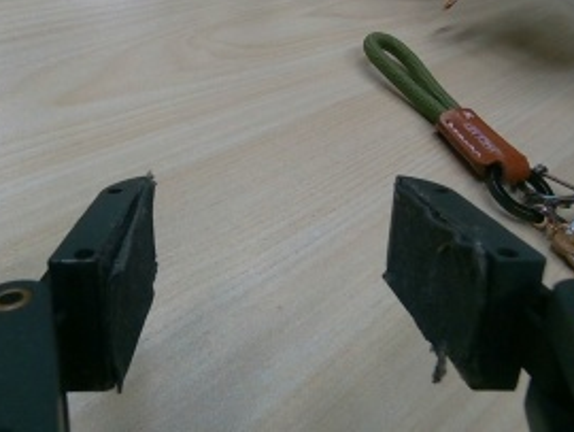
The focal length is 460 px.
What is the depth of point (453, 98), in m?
0.23
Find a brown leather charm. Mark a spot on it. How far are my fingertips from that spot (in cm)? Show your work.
Where the fingertips would meet: pixel (275, 207), depth ≈ 11.4 cm
Brown leather charm: pixel (473, 139), depth ≈ 19.0 cm
Ahead = object depth - fingertip depth = 19.0 - 11.4 = 7.6 cm
Right of the fingertips ≈ 8.8 cm
Down from the fingertips ≈ -2.3 cm
Straight-line distance = √(ahead² + right² + down²) = √(7.6² + 8.8² + (-2.3)²) = 11.9 cm
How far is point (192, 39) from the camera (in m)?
0.23
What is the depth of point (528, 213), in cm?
17.1
